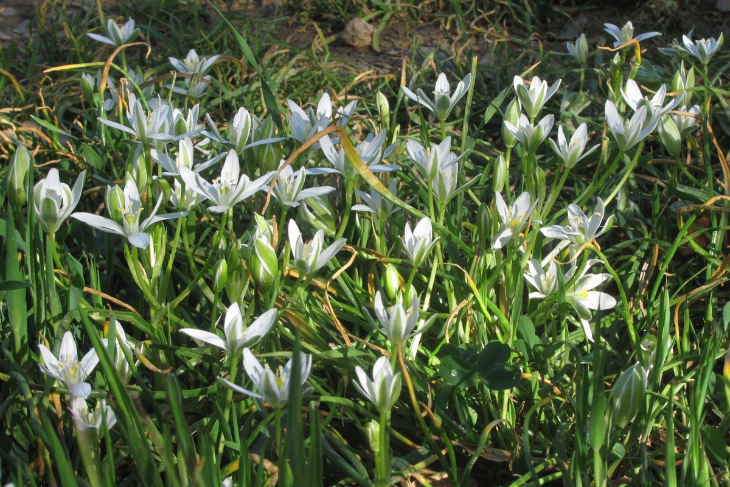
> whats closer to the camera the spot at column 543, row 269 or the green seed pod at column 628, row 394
green seed pod at column 628, row 394
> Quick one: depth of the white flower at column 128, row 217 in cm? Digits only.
37.6
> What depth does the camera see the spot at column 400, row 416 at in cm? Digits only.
39.4
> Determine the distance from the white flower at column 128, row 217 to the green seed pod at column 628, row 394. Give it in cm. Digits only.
18.6
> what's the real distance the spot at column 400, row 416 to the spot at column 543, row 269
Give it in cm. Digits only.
7.9
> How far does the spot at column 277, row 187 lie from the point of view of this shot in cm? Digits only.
40.3
